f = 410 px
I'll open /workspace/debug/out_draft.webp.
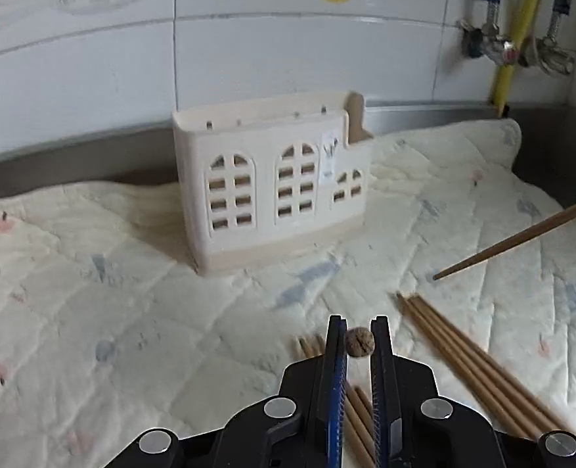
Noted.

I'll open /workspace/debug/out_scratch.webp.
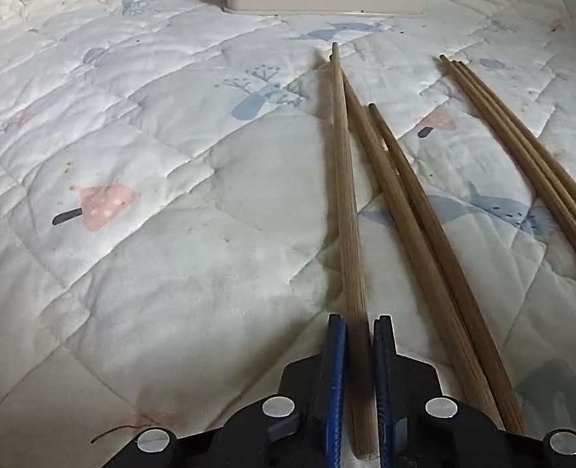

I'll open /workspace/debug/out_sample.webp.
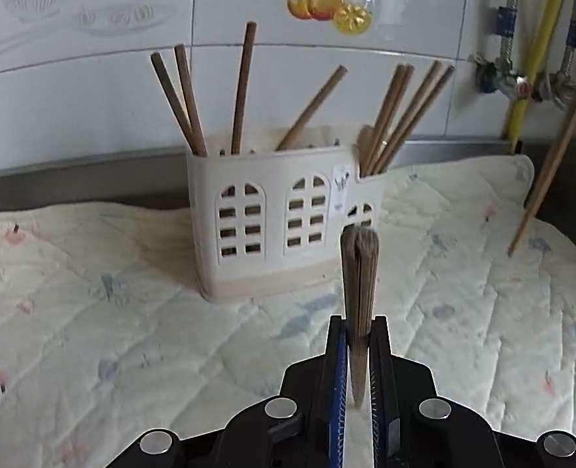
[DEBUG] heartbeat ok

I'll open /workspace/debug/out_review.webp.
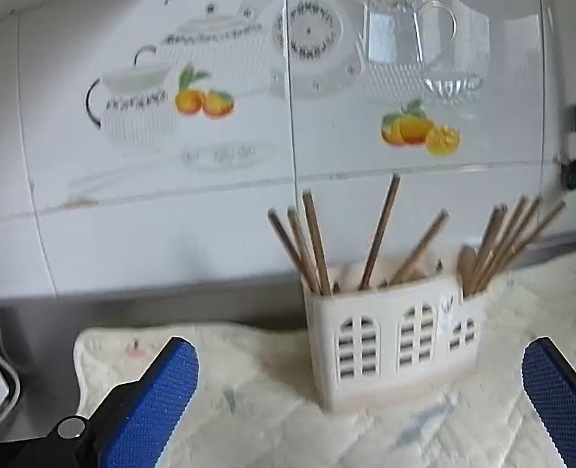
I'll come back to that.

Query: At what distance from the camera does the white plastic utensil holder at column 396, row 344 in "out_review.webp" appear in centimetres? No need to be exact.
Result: Around 38 centimetres.
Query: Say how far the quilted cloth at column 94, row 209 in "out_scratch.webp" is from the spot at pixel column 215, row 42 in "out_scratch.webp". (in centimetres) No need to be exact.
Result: I'd say 17 centimetres.
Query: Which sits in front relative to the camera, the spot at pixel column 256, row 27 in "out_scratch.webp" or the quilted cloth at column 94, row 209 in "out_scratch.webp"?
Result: The quilted cloth at column 94, row 209 in "out_scratch.webp", I think.
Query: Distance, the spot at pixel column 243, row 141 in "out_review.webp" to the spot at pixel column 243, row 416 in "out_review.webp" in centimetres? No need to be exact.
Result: 30 centimetres
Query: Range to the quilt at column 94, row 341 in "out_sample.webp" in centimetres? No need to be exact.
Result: 32 centimetres.
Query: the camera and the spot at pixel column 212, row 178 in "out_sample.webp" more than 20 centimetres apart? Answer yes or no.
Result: yes
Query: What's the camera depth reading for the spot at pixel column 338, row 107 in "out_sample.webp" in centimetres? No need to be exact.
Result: About 46 centimetres.
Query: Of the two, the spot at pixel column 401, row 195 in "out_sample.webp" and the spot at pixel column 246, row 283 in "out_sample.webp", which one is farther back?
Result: The spot at pixel column 401, row 195 in "out_sample.webp", by depth.
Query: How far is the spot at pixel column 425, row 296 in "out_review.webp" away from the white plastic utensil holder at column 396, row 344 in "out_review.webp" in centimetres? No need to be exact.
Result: About 6 centimetres apart.
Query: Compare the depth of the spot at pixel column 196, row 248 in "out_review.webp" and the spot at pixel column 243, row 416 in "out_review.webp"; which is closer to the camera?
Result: The spot at pixel column 243, row 416 in "out_review.webp", it seems.
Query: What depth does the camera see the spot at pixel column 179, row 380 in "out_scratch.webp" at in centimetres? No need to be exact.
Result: Close to 12 centimetres.
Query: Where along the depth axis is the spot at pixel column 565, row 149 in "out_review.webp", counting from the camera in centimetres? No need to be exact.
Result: 46 centimetres, roughly.
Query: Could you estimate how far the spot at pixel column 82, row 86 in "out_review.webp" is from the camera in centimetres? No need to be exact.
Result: Around 40 centimetres.
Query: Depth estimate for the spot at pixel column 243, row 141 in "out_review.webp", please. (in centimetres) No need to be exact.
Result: Looks like 43 centimetres.
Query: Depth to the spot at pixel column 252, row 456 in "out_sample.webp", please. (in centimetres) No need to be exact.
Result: Around 7 centimetres.
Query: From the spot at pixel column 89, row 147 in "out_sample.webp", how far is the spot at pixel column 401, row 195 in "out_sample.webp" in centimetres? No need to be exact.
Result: They're about 38 centimetres apart.
